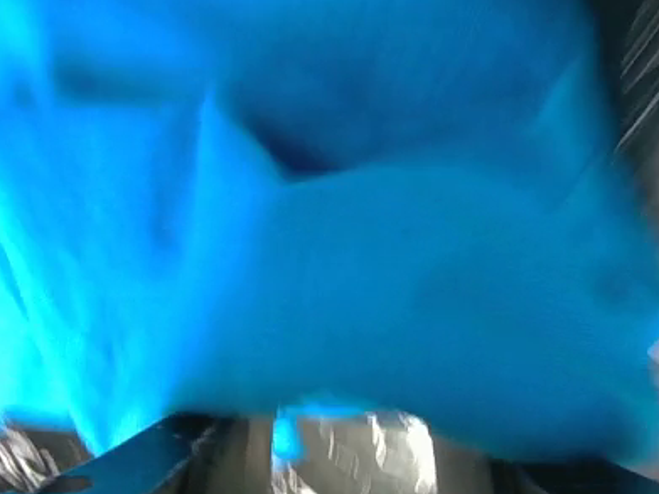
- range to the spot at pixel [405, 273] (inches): 4
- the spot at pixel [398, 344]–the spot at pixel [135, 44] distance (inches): 3
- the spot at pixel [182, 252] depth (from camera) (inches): 5
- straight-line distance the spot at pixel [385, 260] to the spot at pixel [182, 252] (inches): 2
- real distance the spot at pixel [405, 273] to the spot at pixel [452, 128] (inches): 1
